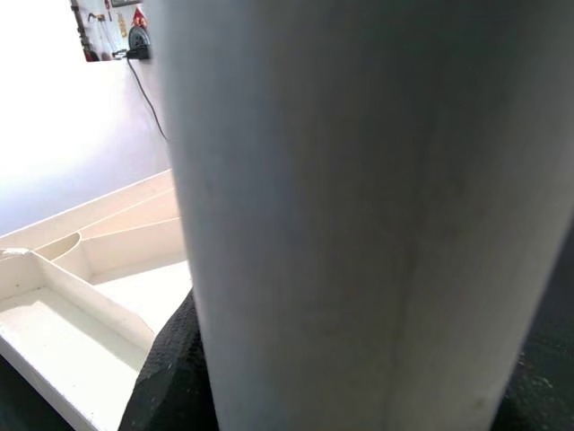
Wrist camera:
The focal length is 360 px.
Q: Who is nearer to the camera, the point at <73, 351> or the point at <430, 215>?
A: The point at <430, 215>.
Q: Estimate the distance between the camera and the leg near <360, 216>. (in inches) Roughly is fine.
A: About 2 inches.
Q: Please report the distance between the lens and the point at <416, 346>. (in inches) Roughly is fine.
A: About 2 inches from the camera.
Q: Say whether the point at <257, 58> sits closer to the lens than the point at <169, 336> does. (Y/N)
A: Y
